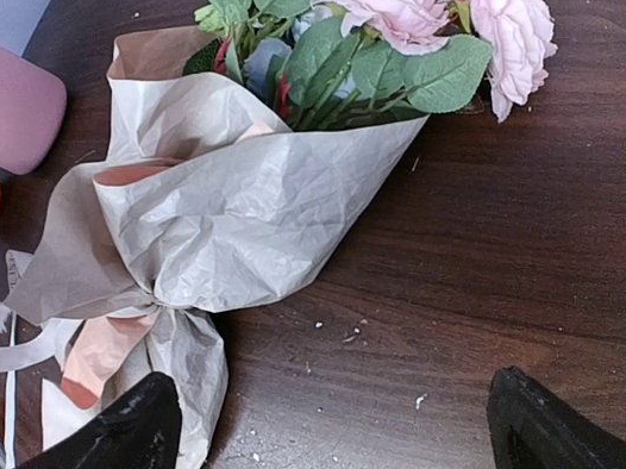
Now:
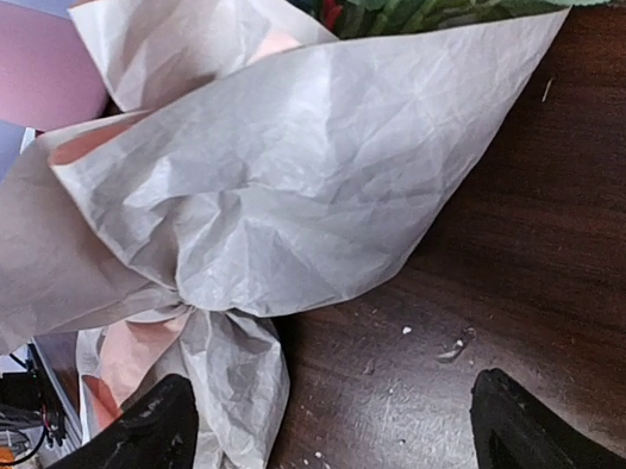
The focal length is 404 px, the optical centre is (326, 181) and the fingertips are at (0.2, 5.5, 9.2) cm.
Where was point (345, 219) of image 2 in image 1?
[285, 237]
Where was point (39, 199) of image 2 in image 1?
[70, 211]
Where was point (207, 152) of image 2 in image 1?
[203, 189]
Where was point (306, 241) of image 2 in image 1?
[255, 254]
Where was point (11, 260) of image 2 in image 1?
[58, 249]
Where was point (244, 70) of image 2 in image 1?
[239, 143]
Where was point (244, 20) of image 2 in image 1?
[230, 108]
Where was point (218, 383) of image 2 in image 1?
[178, 368]
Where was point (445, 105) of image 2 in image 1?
[349, 170]
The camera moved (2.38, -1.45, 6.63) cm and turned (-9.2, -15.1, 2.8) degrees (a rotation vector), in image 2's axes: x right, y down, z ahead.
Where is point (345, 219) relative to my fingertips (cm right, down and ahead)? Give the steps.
Same point in image 1: (285, 237)
Lens distortion: small
Corrected for the turn = (285, 237) rotated by (9.2, 15.1, -2.8) degrees = (393, 171)
Shift in x = 393 - 345 = 48 px
Pixels from centre = 393 - 326 = 67 px
Depth = (focal length * move right - pixels from centre * move ahead) / shift = (404 * 2.38 - 67 * 6.63) / 48 = (961.52 - 444.21) / 48 = 517.31 / 48 = 10.8 cm
Right of the camera = (x - centre x) * depth / focal length = (345 - 326) * 10.8 / 404 = 0.5 cm
Down from the camera = (y - centre y) * depth / focal length = (219 - 181) * 10.8 / 404 = 1.0 cm
From the fingertips = (right, down, depth) - fingertips = (0.5, 1.0, 10.8) - (0.2, 5.5, 9.2) = (0.3, -4.5, 1.6) cm
Between the fingers? no
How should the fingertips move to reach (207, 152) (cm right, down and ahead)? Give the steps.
Same point in image 1: (203, 189)
Lens distortion: small
Corrected for the turn = (203, 189) rotated by (9.2, 15.1, -2.8) degrees = (312, 128)
Shift in x = 312 - 207 = 105 px
Pixels from centre = 312 - 326 = -14 px
Depth = (focal length * move right - pixels from centre * move ahead) / shift = (404 * 2.38 - (-14) * 6.63) / 105 = (961.52 - (-92.82)) / 105 = 1054.34 / 105 = 10.0 cm
Right of the camera = (x - centre x) * depth / focal length = (207 - 326) * 10.0 / 404 = -2.9 cm
Down from the camera = (y - centre y) * depth / focal length = (152 - 181) * 10.0 / 404 = -0.7 cm
From the fingertips = (right, down, depth) - fingertips = (-2.9, -0.7, 10.0) - (0.2, 5.5, 9.2) = (-3.1, -6.2, 0.8) cm
Between the fingers? no
